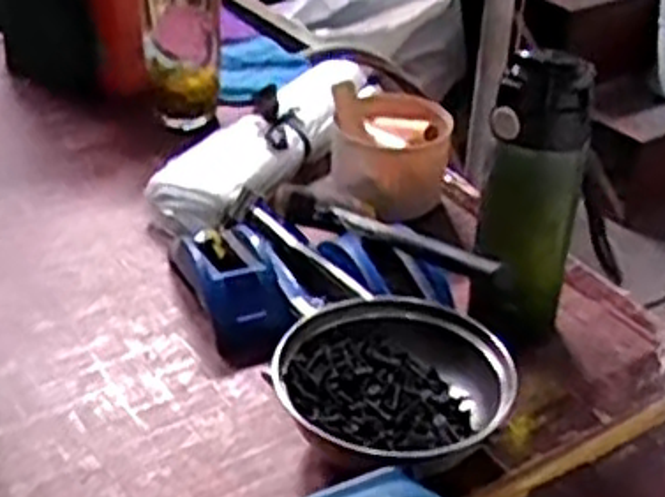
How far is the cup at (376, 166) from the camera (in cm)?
91.4
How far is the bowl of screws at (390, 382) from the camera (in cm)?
67.1
